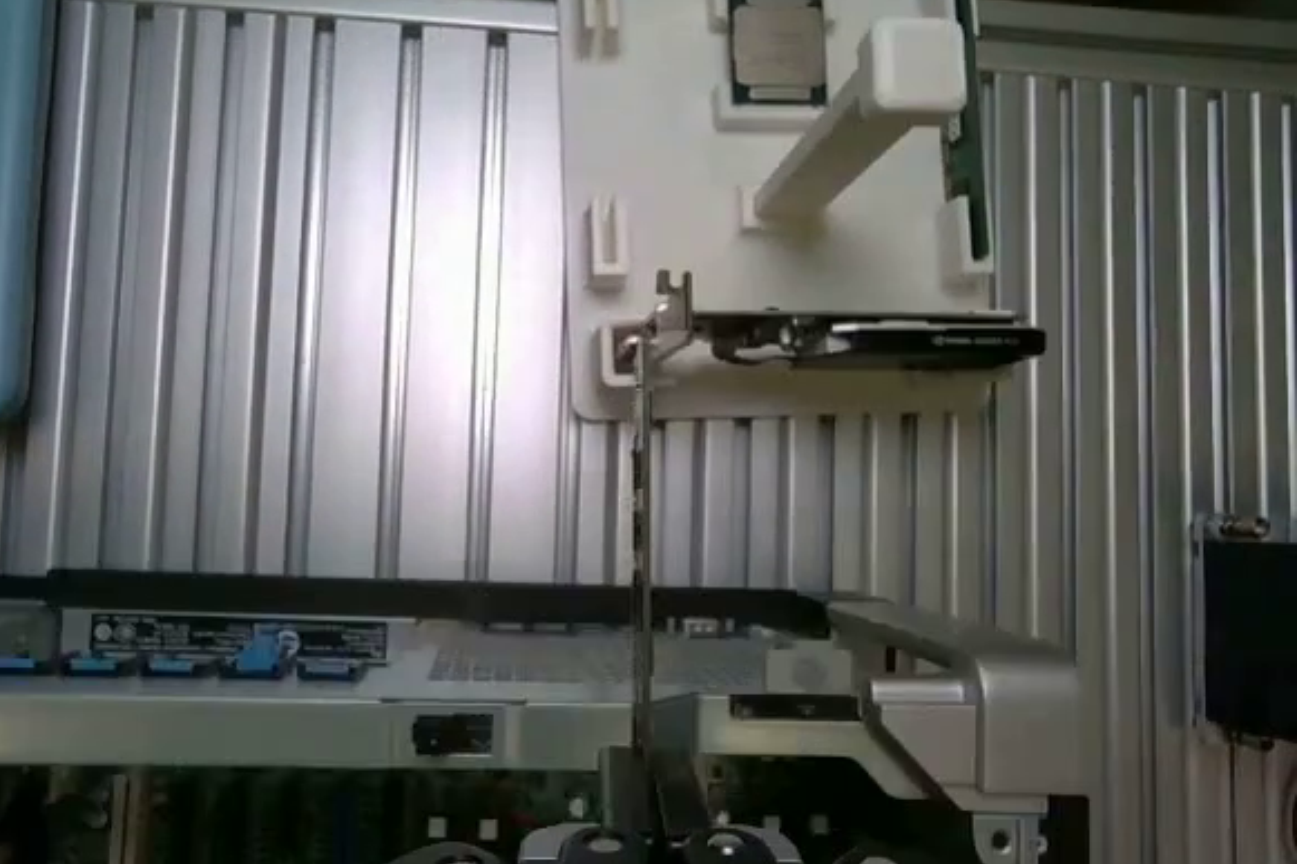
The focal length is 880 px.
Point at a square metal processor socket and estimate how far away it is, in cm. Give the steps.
Location: (777, 32)
Edges: (732, 51), (825, 48)
Span in pixels = √((825 − 732)² + (51 − 48)²) = 93 px
Actual span ≈ 4.3 cm
Depth = focal length × actual span ÷ span in pixels = 880 × 4.3 ÷ 93 = 40.7 cm
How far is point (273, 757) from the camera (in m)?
0.214
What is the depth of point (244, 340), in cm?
38.4
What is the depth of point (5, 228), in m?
0.347
